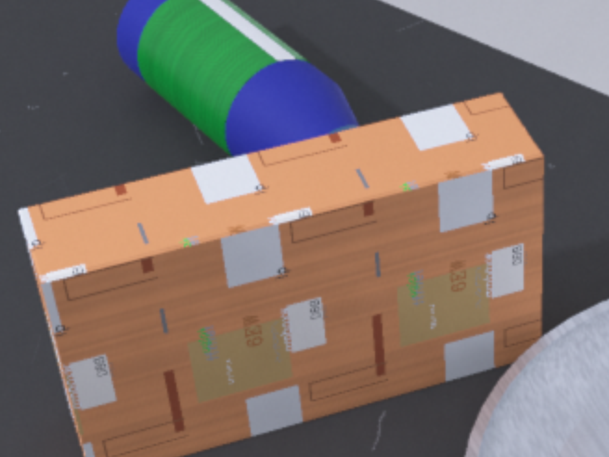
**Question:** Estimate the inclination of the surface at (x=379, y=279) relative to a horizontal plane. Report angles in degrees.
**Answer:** 90 deg

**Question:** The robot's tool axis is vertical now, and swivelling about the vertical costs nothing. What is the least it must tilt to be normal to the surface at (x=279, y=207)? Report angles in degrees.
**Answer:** 0 deg

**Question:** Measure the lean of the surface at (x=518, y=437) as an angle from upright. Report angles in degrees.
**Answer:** 67 deg

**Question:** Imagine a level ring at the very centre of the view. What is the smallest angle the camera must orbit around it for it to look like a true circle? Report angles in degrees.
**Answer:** 50 deg

